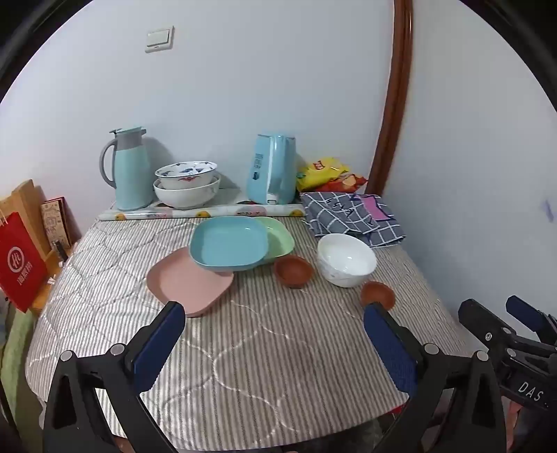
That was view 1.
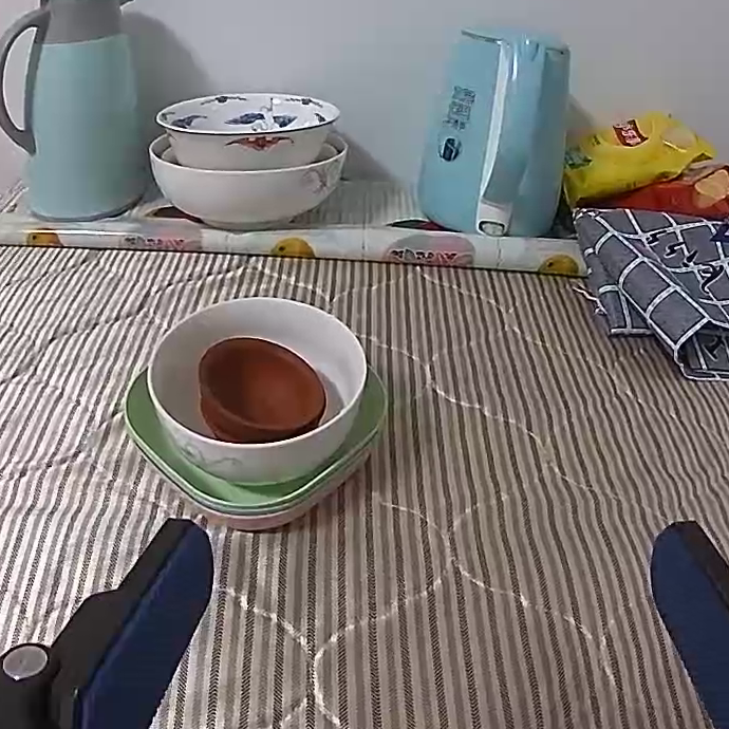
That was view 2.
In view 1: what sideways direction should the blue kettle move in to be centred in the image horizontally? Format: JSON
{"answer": "right"}
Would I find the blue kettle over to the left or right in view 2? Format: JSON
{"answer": "right"}
